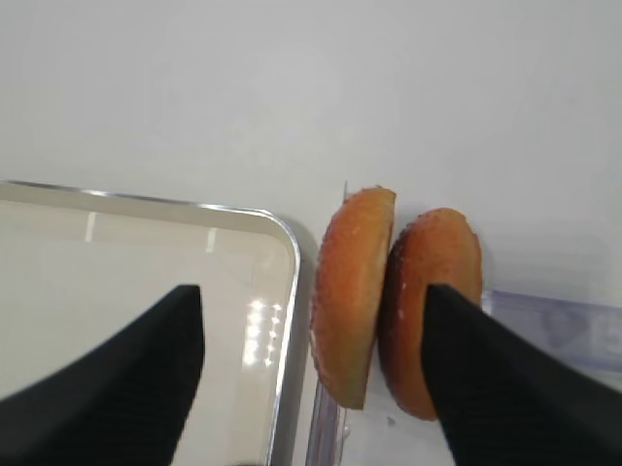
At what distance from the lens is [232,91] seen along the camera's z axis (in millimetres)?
318

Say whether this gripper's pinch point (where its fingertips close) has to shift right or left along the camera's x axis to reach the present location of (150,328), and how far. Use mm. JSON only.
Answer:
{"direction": "left", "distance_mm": 31}

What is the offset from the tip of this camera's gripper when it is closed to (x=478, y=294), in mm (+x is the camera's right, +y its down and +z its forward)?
(64, 4, 61)

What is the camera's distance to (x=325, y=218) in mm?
292

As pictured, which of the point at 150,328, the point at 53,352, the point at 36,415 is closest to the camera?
the point at 36,415

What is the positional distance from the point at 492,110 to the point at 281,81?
13.4 centimetres

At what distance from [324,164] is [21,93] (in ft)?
0.747

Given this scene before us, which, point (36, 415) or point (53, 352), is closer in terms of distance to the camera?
point (36, 415)

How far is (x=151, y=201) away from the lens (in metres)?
0.287

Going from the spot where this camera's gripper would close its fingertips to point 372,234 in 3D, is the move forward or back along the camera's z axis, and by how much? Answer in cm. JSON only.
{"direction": "forward", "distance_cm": 5.5}

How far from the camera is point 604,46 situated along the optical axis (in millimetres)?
281

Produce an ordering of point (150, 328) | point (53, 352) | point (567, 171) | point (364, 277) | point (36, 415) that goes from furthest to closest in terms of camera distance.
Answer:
point (53, 352), point (567, 171), point (364, 277), point (150, 328), point (36, 415)

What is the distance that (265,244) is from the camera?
0.958ft

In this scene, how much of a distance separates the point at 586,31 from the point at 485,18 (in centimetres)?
5.8

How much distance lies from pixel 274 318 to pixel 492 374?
21.0cm

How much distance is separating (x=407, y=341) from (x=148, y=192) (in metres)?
0.205

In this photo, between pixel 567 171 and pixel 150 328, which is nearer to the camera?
pixel 150 328

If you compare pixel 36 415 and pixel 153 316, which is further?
pixel 153 316

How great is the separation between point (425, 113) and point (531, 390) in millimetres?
241

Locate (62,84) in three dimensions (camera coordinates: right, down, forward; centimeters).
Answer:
(-17.8, -9.5, 34.0)

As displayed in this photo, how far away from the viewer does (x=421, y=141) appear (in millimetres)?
289

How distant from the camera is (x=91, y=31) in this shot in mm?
345

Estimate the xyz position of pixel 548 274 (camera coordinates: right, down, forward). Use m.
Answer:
(0.129, 0.031, 0.263)

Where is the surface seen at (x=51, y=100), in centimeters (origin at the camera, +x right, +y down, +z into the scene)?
(-18.5, -8.3, 33.9)

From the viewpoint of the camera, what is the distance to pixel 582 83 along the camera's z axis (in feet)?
0.915

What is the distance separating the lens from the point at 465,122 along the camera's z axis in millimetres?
286

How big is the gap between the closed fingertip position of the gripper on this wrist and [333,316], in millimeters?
52
